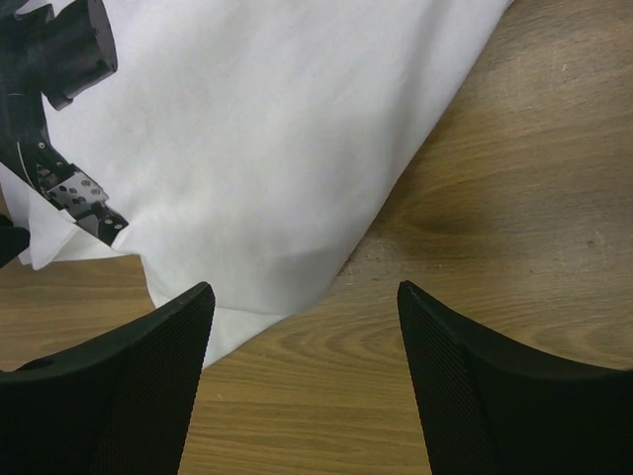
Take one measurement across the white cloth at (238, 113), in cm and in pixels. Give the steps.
Actual span: about 12.3 cm
Edge pixels: (115, 35), (382, 204)
Apparent span = sqrt((382 - 115)^2 + (204 - 35)^2) = 316 px
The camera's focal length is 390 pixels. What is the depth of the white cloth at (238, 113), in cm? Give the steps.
Distance = focal length * actual span / apparent span = 390 * 12.3 / 316 = 15.2 cm
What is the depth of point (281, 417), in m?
0.251
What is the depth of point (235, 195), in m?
0.165
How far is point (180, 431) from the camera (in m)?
0.114
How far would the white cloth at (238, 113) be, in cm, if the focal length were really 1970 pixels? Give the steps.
Distance = focal length * actual span / apparent span = 1970 * 12.3 / 316 = 76.7 cm
